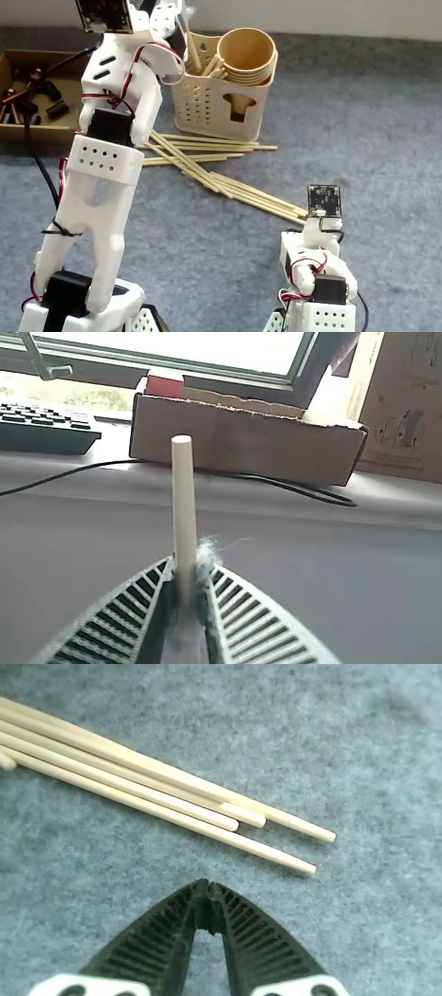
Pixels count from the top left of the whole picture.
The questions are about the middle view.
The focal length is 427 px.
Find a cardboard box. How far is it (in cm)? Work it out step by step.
Position in the image: (246, 437)
Endpoints: (133, 418), (360, 454)
Size in pixels = sqrt((360 - 133)**2 + (454 - 418)**2) = 230 px
Actual size ~ 18.6 cm
Depth = focal length * actual size / size in pixels = 427 * 18.6 / 230 = 34.5 cm
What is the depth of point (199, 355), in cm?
74.3
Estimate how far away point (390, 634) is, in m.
0.480
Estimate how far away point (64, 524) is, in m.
0.363
